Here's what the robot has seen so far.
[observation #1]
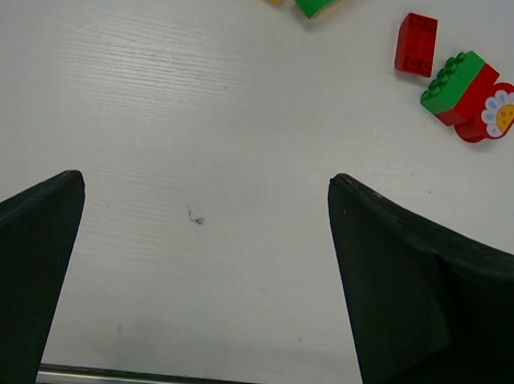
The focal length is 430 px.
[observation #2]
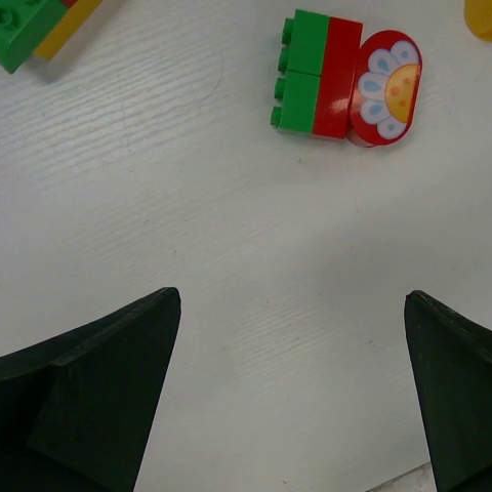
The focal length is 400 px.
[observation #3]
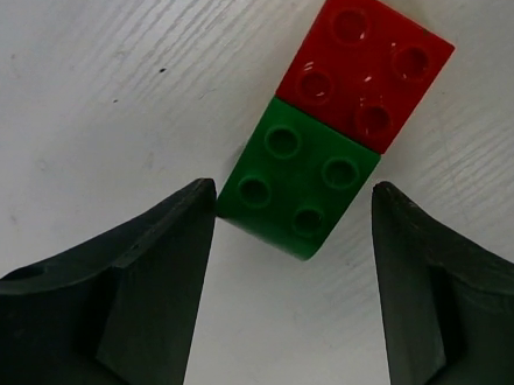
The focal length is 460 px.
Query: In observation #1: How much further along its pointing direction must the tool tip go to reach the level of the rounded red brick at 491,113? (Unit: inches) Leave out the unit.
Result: 7.7
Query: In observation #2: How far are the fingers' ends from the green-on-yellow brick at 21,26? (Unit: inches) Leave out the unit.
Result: 7.4
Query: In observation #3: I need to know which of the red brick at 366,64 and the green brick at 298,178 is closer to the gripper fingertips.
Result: green brick
